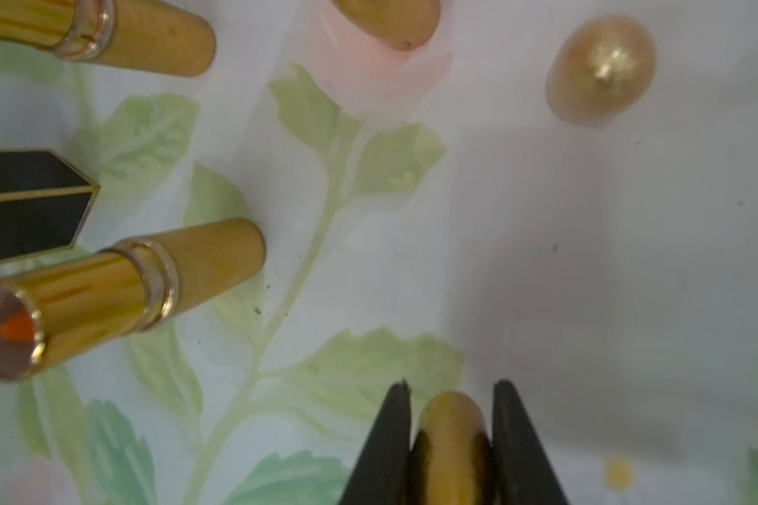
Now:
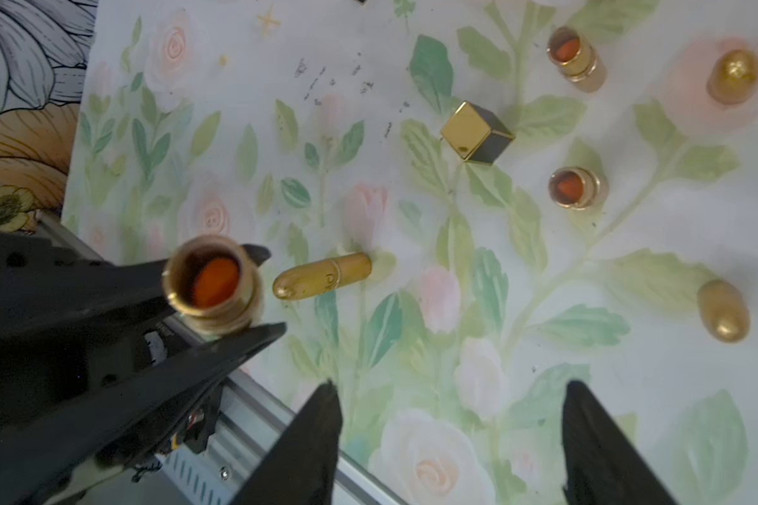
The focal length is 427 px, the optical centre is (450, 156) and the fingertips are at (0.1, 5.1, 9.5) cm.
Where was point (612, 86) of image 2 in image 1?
[230, 57]
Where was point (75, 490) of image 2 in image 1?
out of view
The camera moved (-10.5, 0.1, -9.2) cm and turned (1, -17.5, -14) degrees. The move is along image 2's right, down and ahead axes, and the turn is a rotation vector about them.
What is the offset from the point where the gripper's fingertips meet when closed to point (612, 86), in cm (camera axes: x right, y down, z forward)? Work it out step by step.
Match in image 1: (230, 57)
Lens distortion: small
Corrected for the turn = (230, 57) rotated by (-1, 17.5, 14) degrees = (402, 43)
Shift in x = 402 − 612 = -210 px
Pixels from centre = 402 − 450 = -48 px
Depth = (focal length × move right − pixels from centre × move ahead) ÷ shift = (427 × (-10.5) − (-48) × (-9.2)) ÷ (-210) = (-4483.5 − 441.6) ÷ (-210) = -4925.1 ÷ (-210) = 23.5 cm
Right of the camera ≈ 8.9 cm
Down from the camera ≈ -3.6 cm
Offset = (right, down, depth) − fingertips = (8.9, -3.6, 23.5) − (0.1, 5.1, 9.5) = (8.8, -8.7, 14.0) cm
Would the fingertips close on that exact spot? no
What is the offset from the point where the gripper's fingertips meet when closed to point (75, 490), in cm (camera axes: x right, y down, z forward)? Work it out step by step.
Match in image 1: out of view, so can't triangulate
Estimated depth ≈ 13.8 cm
Right of the camera ≈ -12.2 cm
Down from the camera ≈ 10.1 cm
Offset = (right, down, depth) − fingertips = (-12.2, 10.1, 13.8) − (0.1, 5.1, 9.5) = (-12.3, 5.0, 4.3) cm
Would the fingertips close on that exact spot? no
